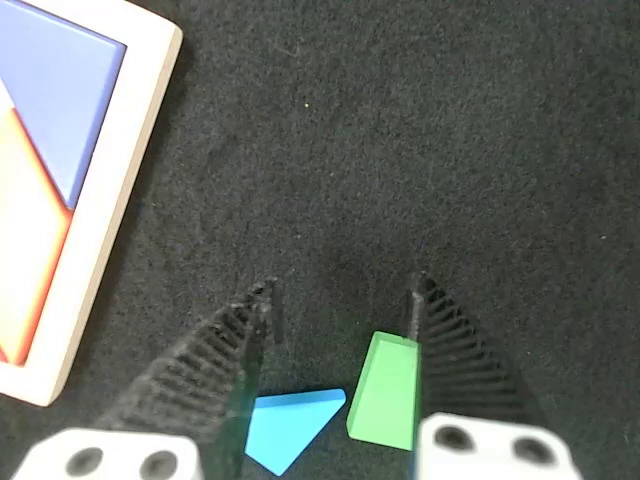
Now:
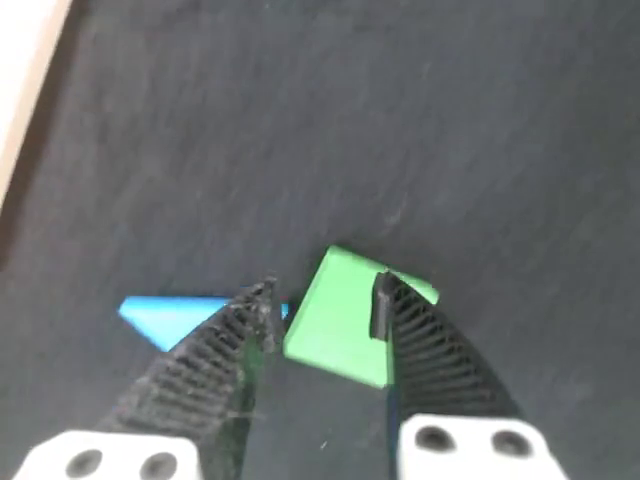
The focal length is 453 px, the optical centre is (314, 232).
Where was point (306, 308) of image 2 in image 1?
[362, 392]
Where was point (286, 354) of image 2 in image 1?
[350, 436]
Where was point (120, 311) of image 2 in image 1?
hidden
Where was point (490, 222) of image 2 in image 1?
[516, 290]
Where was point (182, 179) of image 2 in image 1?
[241, 293]
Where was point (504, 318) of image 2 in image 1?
[549, 375]
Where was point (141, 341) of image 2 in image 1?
hidden
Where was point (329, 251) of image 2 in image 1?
[376, 337]
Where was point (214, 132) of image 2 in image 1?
[264, 250]
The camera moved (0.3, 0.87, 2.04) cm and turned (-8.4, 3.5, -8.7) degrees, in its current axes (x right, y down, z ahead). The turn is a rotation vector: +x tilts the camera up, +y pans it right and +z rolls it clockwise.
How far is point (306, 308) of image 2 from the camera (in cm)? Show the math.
Same point in image 1: (362, 392)
Lens distortion: small
Corrected for the turn = (362, 392) rotated by (8.4, -3.5, 8.7) degrees = (314, 323)
Disparity in y = 323 - 308 = 15 px
Pixels from centre = 323 - 232 = 91 px
Depth = (focal length · move down - pixels from centre · move ahead) / disparity = (453 · 0.87 - 91 · 2.04) / 15 = (394.11 - 185.64) / 15 = 208.47 / 15 = 13.9 cm
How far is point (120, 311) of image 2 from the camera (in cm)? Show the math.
Same point in image 1: hidden, so can't triangulate
Depth by eye ≈ 13.9 cm
